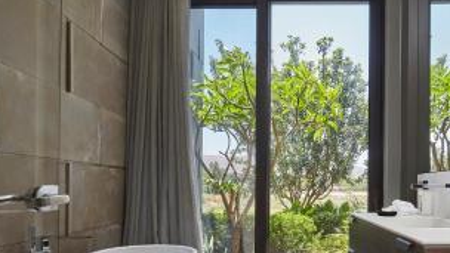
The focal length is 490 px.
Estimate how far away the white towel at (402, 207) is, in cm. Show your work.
Endpoints: (381, 209), (418, 211)
Actual span ≈ 21.1 cm
Span in pixels = √((418 − 381)² + (211 − 209)²) = 37 px
Distance = focal length × actual span / span in pixels = 490 × 21.1 / 37 = 279.4 cm
